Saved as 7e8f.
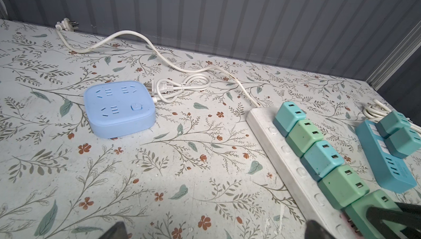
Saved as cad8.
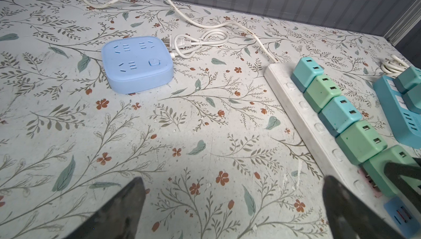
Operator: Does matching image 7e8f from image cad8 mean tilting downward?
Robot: no
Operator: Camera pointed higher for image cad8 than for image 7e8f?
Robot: no
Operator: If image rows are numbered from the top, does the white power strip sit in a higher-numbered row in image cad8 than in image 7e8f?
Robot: no
